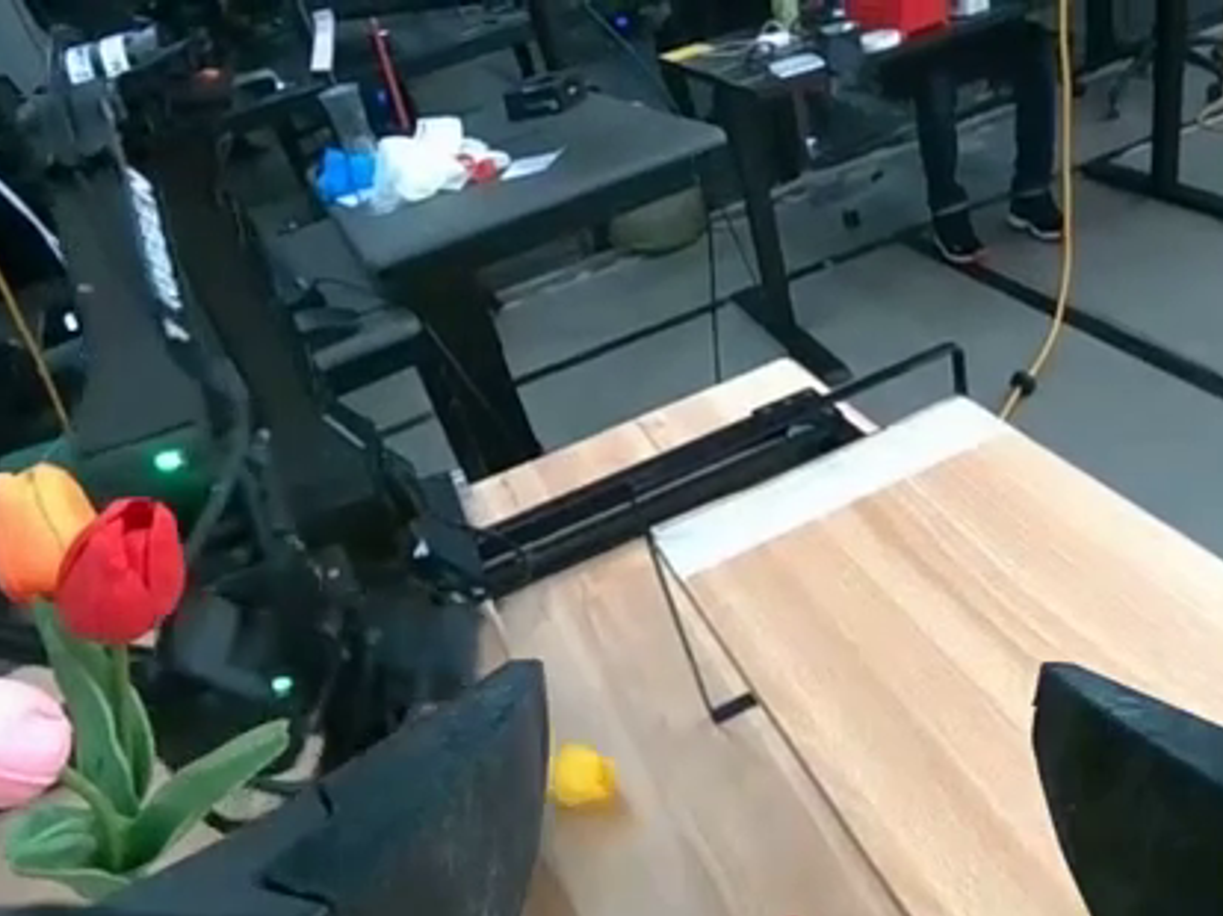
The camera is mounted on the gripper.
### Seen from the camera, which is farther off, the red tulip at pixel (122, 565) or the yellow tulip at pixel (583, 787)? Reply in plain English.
The yellow tulip, by depth.

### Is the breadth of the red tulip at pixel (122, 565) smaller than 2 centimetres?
nope

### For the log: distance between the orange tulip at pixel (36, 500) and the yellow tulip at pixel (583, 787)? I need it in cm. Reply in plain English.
Roughly 33.4 centimetres in a straight line.

